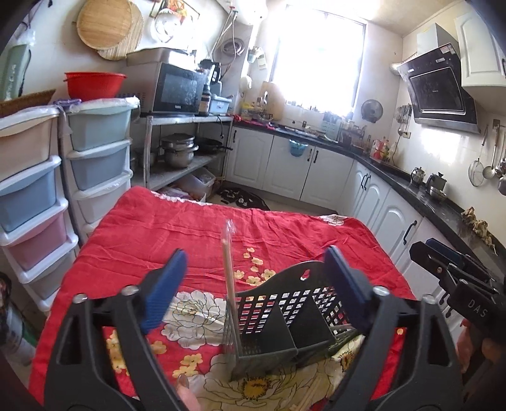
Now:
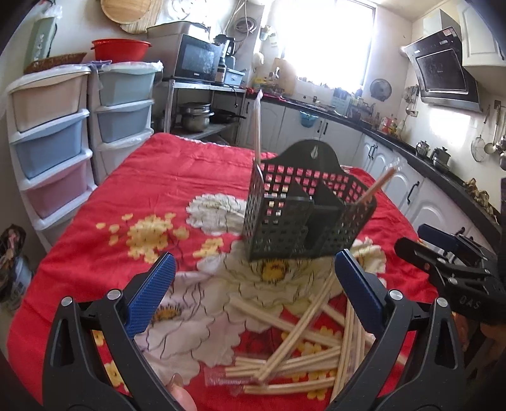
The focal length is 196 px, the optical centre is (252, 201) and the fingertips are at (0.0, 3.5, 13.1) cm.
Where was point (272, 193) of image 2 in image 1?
[248, 326]
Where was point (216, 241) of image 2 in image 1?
[195, 357]
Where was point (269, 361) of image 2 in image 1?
out of view
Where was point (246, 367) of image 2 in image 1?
out of view
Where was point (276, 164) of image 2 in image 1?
[256, 296]
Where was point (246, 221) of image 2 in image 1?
[226, 335]
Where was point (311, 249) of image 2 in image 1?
[297, 361]
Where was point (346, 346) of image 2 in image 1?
out of view
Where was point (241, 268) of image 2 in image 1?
[222, 389]
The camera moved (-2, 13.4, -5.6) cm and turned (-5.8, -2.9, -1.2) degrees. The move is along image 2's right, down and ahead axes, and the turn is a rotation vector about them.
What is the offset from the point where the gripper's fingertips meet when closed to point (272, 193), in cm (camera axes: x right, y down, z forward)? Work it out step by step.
Match in image 1: (248, 326)
Lens distortion: too large to triangulate
Depth: about 28.5 cm
Right of the camera = (x - centre x) * depth / focal length = (272 - 252) * 28.5 / 196 = 2.9 cm
Down from the camera = (y - centre y) * depth / focal length = (193 - 201) * 28.5 / 196 = -1.2 cm
From the fingertips = (right, down, depth) - fingertips = (2.9, -1.2, 28.5) - (0.0, 3.5, 13.1) = (2.9, -4.7, 15.4) cm
Between the fingers? no
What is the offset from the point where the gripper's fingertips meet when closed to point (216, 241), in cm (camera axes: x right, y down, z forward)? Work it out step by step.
Match in image 1: (195, 357)
Lens distortion: too large to triangulate
Depth: about 27.6 cm
Right of the camera = (x - centre x) * depth / focal length = (216 - 252) * 27.6 / 196 = -5.1 cm
Down from the camera = (y - centre y) * depth / focal length = (241 - 201) * 27.6 / 196 = 5.6 cm
From the fingertips = (right, down, depth) - fingertips = (-5.1, 5.6, 27.6) - (0.0, 3.5, 13.1) = (-5.1, 2.1, 14.5) cm
Between the fingers? no
